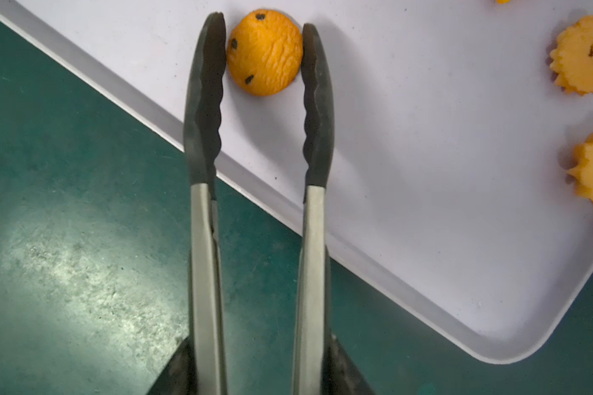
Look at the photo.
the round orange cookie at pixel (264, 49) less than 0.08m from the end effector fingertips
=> no
